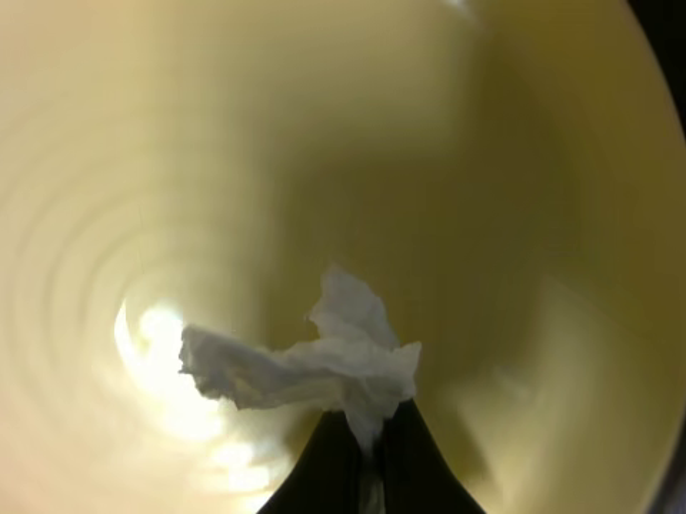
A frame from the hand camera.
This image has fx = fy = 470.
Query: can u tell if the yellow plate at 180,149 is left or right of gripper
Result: left
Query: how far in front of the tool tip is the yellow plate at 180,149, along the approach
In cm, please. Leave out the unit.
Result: 1.8
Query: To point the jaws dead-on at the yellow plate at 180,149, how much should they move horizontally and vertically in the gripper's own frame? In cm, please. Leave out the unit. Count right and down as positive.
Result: -3.5, -5.2
